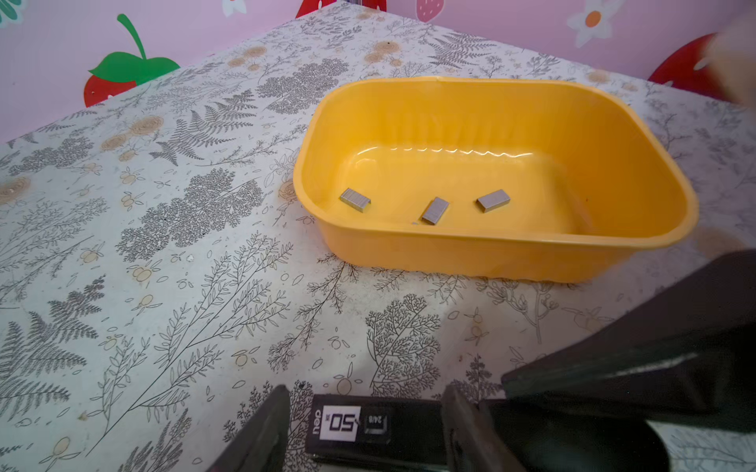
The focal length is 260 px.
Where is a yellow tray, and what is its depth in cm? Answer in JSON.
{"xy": [450, 258], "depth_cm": 17.5}
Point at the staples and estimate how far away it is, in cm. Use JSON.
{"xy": [435, 211], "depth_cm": 22.9}
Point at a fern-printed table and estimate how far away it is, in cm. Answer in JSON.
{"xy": [163, 286], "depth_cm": 21.3}
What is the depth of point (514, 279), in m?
0.202
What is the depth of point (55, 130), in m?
0.344
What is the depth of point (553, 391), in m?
0.099
